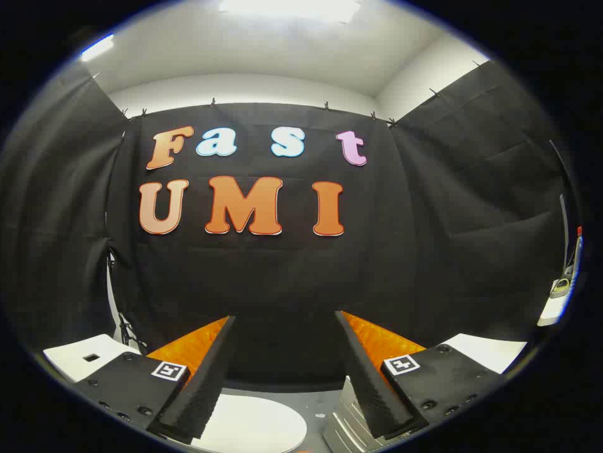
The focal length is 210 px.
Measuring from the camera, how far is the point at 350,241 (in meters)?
1.159

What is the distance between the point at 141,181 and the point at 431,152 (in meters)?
1.925

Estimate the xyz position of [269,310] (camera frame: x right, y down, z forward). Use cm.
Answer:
(-16.9, 53.0, 103.8)

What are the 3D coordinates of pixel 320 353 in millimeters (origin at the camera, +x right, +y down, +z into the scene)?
(140, 911, 1065)

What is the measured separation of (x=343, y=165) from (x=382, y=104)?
1991 millimetres

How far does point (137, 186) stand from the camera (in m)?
0.974

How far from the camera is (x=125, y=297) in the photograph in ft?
3.082

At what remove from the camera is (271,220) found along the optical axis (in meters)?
1.078

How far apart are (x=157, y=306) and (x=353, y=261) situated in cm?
125.1

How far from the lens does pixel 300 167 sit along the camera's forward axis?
45.91 inches

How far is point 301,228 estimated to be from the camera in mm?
1112

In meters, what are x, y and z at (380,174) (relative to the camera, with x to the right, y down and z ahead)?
(0.538, -0.404, 1.288)

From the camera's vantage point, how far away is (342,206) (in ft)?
3.875

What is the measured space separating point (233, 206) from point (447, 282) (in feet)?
4.441

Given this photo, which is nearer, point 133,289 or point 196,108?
point 133,289

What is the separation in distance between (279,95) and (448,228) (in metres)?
2.357

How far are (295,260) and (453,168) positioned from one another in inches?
46.38

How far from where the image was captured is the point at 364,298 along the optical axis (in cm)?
112.8

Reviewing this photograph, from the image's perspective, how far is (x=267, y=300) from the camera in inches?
40.93
